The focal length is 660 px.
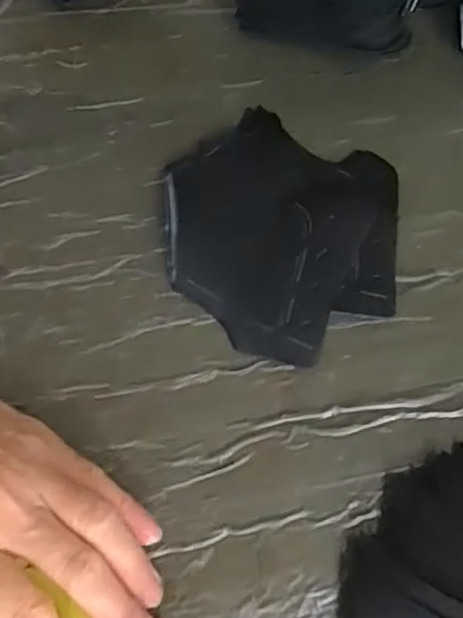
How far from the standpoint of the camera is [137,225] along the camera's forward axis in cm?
38.0

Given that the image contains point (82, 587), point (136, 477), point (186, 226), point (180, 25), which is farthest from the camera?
point (180, 25)

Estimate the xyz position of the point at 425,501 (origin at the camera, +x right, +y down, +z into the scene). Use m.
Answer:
(0.087, 0.085, 0.322)

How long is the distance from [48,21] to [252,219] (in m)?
0.216

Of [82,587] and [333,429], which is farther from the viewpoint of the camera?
[333,429]

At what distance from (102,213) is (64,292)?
0.052 metres

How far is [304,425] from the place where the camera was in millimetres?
342

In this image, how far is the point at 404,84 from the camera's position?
16.37 inches

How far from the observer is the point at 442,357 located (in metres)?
0.355

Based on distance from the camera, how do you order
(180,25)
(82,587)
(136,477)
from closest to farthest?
(82,587)
(136,477)
(180,25)

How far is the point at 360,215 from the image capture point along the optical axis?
0.378m

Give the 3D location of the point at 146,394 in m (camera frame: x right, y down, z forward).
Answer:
(-0.044, 0.042, 0.346)

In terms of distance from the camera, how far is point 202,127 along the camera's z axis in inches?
16.02

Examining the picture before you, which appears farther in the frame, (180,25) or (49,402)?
(180,25)

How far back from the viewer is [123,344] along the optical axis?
35.3 cm

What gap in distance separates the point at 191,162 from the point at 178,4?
0.146m

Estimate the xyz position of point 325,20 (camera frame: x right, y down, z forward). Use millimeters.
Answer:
(61, -184, 400)

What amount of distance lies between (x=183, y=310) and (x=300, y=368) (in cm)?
6.9

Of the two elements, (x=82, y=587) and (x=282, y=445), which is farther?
(x=282, y=445)

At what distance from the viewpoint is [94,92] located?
0.412 metres

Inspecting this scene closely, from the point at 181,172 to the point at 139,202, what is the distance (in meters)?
0.031

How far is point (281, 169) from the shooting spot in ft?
1.266

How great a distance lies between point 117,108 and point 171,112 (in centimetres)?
3.5
